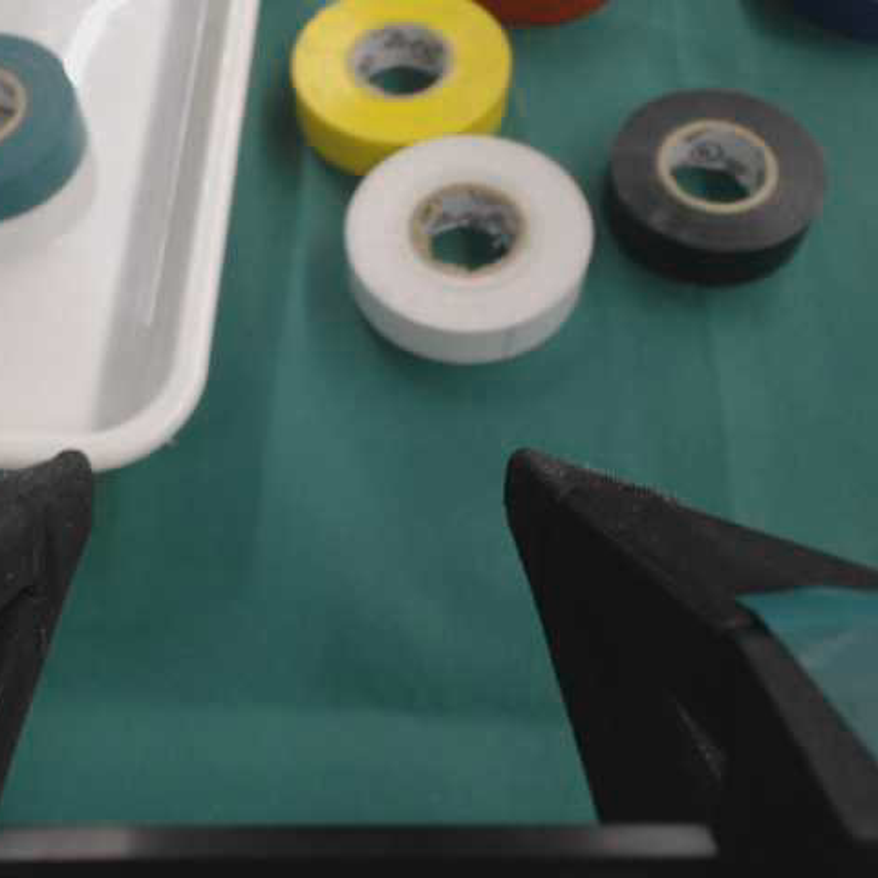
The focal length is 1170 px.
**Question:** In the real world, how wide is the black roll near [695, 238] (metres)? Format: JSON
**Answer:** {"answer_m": 0.065}

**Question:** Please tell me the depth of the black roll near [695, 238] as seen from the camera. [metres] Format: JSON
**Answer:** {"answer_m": 0.356}

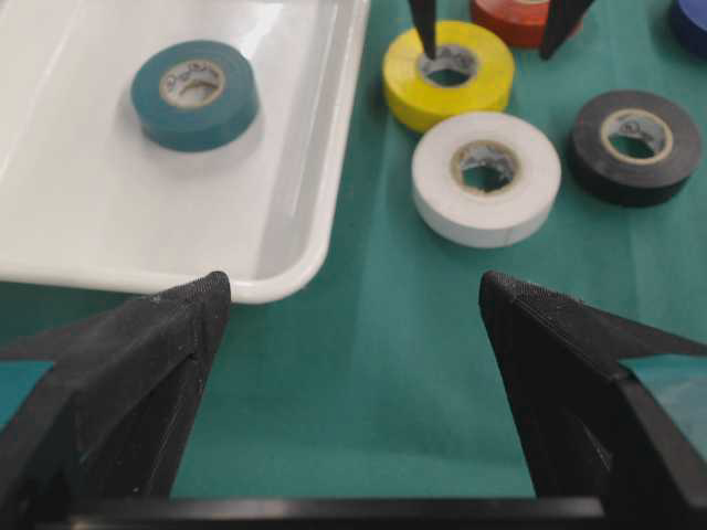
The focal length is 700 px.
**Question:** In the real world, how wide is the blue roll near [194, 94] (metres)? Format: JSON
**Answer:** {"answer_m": 0.067}

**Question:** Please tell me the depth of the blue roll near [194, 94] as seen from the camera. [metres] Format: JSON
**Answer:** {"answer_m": 0.419}

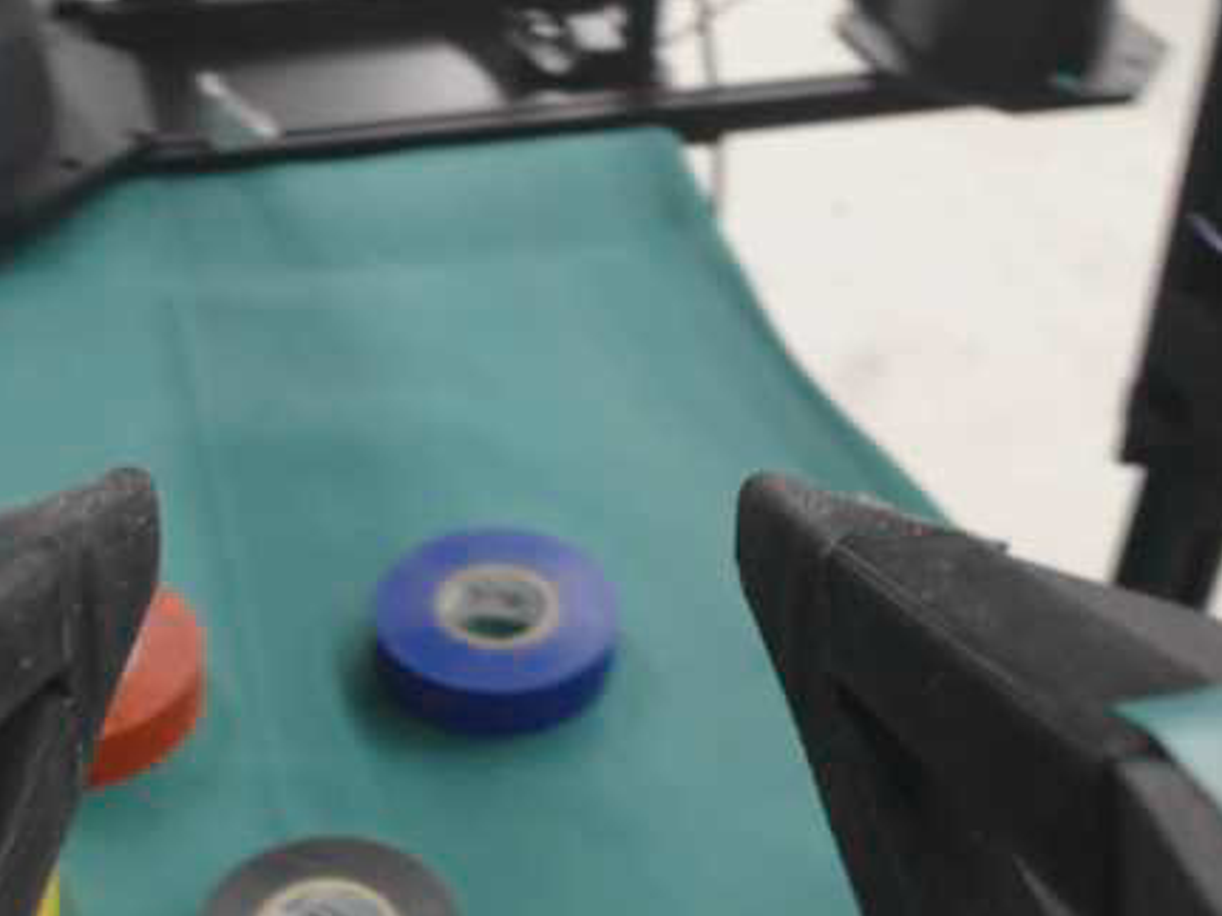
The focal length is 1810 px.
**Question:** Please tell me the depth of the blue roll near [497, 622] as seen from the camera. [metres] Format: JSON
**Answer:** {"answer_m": 0.569}

